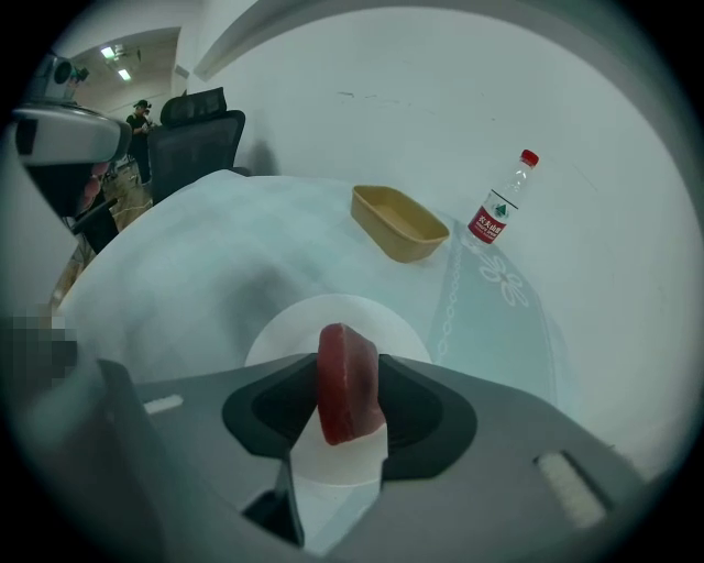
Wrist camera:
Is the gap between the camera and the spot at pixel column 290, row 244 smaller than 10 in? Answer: yes
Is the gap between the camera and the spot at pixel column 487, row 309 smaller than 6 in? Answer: no
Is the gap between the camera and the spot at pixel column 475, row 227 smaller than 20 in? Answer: yes
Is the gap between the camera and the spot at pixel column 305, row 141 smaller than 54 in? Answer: yes
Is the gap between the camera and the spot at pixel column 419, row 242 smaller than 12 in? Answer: yes
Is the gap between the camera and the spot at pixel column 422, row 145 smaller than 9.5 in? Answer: no
